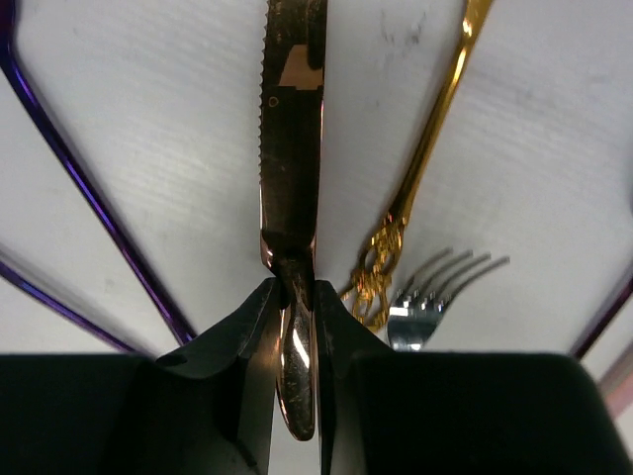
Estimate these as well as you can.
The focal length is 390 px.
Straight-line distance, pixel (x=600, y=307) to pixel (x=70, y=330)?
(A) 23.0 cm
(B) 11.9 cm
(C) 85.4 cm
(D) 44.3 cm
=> A
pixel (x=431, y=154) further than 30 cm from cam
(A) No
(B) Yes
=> A
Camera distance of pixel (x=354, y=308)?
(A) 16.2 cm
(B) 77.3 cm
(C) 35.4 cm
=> A
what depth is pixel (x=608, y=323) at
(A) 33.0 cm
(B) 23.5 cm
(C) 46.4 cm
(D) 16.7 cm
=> D
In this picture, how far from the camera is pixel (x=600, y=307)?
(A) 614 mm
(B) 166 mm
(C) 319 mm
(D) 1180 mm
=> B
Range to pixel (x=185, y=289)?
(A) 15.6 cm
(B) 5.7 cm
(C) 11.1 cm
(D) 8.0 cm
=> A
